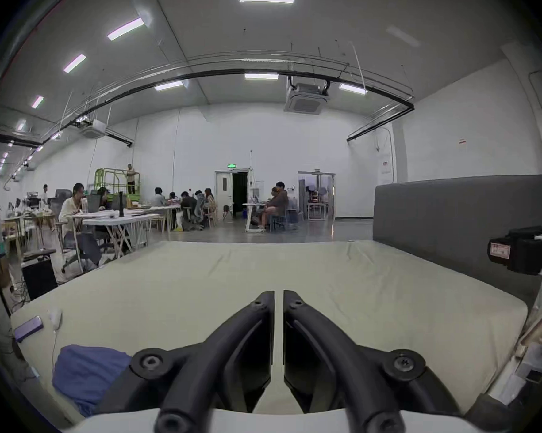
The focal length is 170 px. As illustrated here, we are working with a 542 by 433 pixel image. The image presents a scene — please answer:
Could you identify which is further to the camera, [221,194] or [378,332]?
[221,194]

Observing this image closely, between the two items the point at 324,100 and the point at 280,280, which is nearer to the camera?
the point at 280,280

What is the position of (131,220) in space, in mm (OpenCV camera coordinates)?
(-969, 27, 969)

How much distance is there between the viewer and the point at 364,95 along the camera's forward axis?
16.933 ft

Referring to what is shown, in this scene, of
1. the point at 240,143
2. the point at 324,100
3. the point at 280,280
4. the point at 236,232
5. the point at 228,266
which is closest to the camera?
the point at 280,280

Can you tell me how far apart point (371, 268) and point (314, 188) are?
269.76 inches

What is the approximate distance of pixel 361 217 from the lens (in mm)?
7421

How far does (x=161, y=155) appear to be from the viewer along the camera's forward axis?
6504 millimetres

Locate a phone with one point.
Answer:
(29, 327)

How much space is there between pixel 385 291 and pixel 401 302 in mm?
97

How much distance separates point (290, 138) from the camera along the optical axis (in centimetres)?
694.5

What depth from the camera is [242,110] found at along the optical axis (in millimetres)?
6661

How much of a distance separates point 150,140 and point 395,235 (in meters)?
9.176

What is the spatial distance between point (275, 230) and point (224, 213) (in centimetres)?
294.3

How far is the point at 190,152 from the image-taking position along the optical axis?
6.647 metres

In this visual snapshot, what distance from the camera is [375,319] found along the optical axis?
1.338 feet

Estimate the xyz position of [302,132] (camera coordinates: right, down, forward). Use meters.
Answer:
(1.340, -3.648, 6.955)

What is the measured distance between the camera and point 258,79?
4.988 metres
